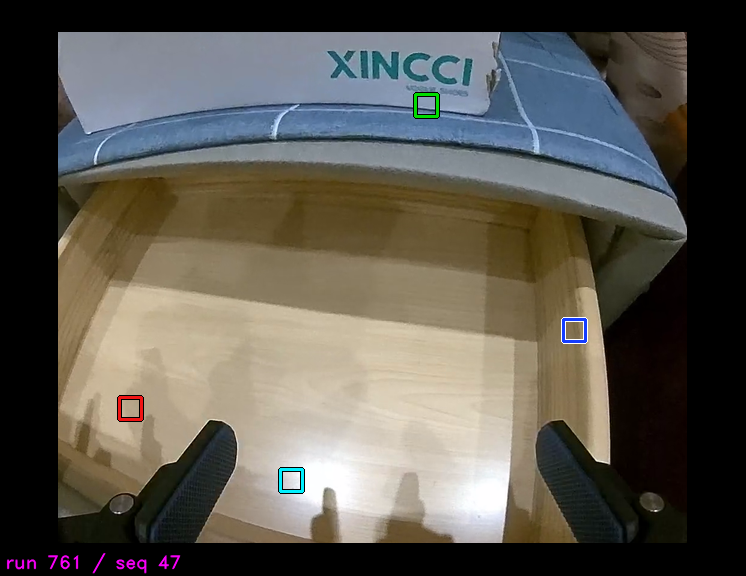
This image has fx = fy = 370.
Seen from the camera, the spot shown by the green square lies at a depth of 17.3 centimetres.
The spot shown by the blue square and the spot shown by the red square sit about 31.4 centimetres from each other.
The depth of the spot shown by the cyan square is 20.6 centimetres.
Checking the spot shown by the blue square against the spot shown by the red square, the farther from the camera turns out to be the spot shown by the red square.
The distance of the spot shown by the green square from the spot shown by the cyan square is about 23.0 centimetres.
